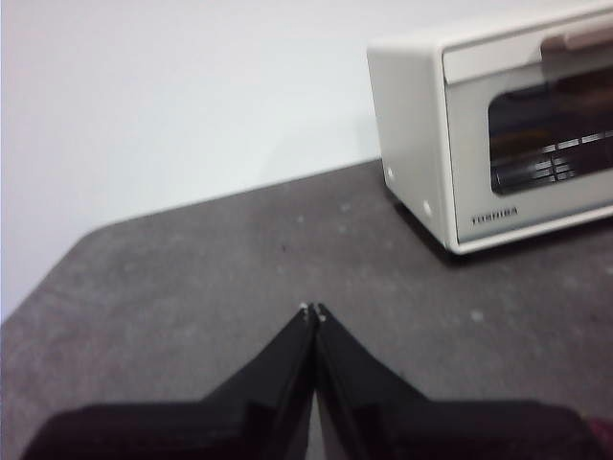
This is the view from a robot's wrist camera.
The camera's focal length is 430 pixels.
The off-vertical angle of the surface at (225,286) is 90 deg.
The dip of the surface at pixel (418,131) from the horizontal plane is 90 deg.
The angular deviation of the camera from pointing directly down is 66 deg.
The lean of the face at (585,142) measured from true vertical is 1 deg.
